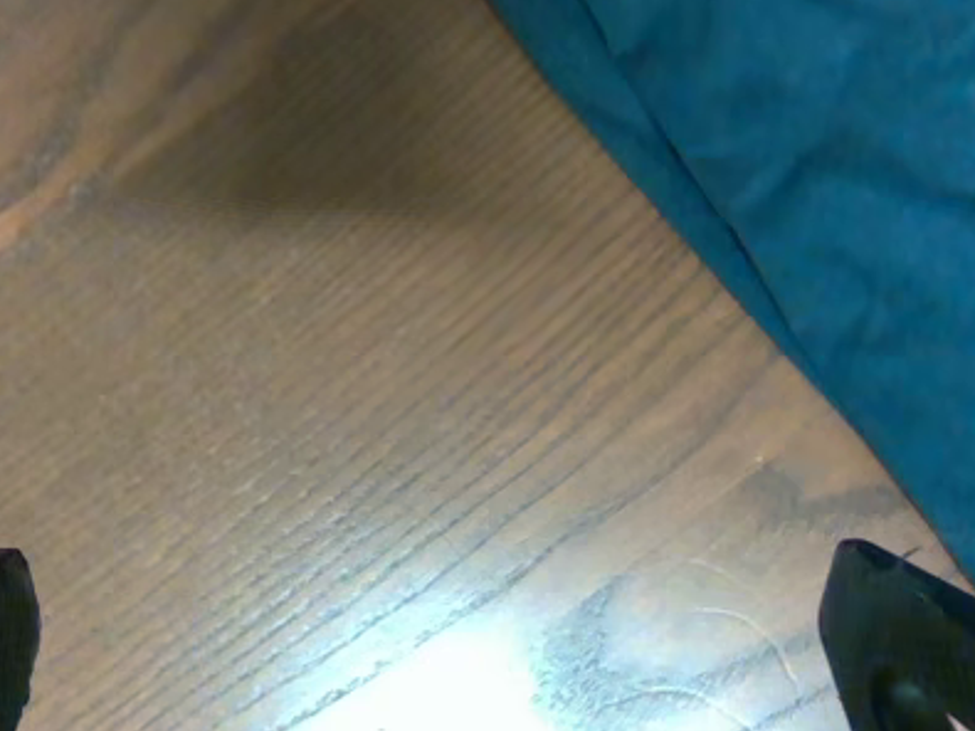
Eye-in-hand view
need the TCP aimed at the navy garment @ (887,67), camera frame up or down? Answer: Nudge it up.
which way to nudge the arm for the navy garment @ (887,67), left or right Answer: I'd say right.
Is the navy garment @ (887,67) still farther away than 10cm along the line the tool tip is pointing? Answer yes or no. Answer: yes
